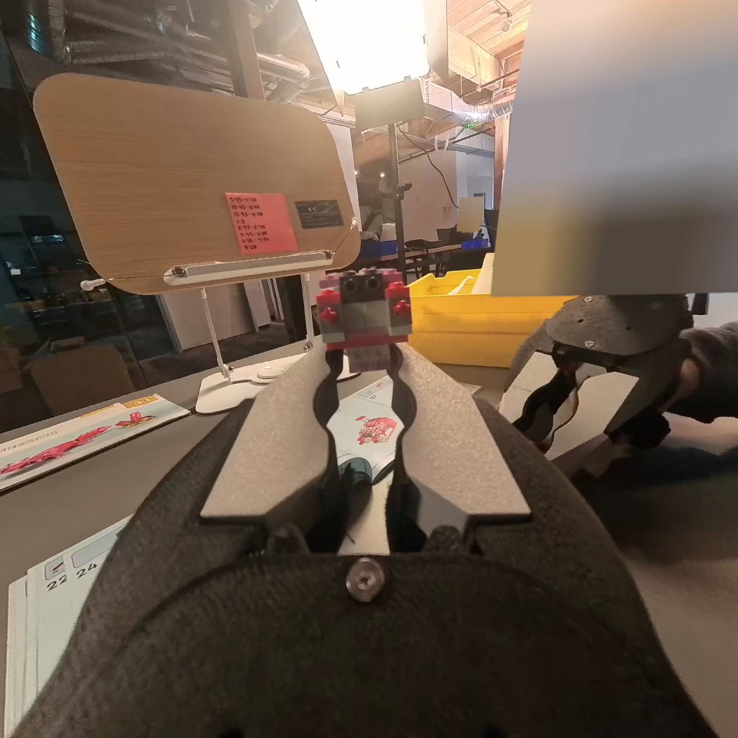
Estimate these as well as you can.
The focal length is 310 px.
the wooden book stand at 180,180 distance from lens	14.6 inches.
closer: the yellow bin at 459,331 or the surface at 627,441	The surface at 627,441.
range to the surface at 330,9	23.4 inches.
estimated depth of the surface at 191,158	14.9 inches.
the yellow bin at 459,331–the surface at 144,315 distance	169.6 inches.
estimated depth of the surface at 194,267	13.9 inches.
viewer distance to the surface at 144,315	143.9 inches.
